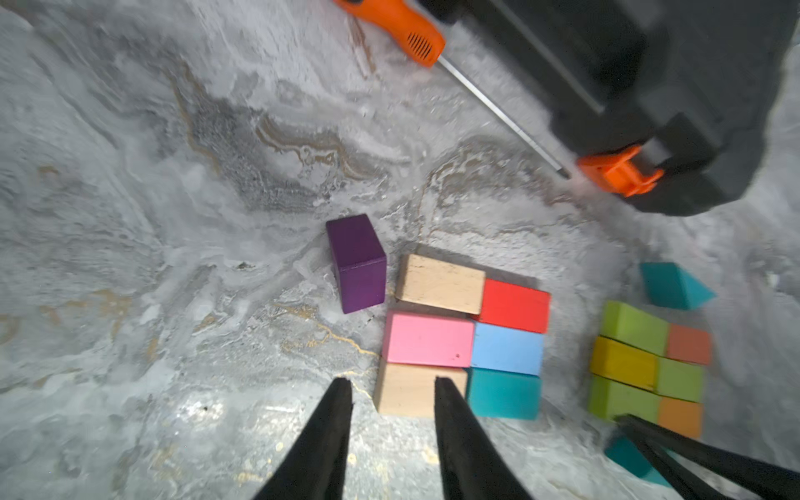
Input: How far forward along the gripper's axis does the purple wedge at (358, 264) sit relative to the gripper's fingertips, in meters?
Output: Around 0.072 m.
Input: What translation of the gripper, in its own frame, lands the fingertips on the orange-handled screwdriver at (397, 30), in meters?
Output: Right by 0.003 m / up by 0.119 m / forward by 0.169 m.
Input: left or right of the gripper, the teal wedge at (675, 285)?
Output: Right.
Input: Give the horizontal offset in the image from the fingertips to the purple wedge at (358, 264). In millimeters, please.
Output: Left by 20 mm.
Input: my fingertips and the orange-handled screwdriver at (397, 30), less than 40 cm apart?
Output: Yep.
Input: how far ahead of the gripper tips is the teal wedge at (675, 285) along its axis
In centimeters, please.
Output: Around 13.7 cm.
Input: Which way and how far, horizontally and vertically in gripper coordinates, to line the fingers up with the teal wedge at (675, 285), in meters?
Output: Right by 0.245 m / down by 0.058 m.
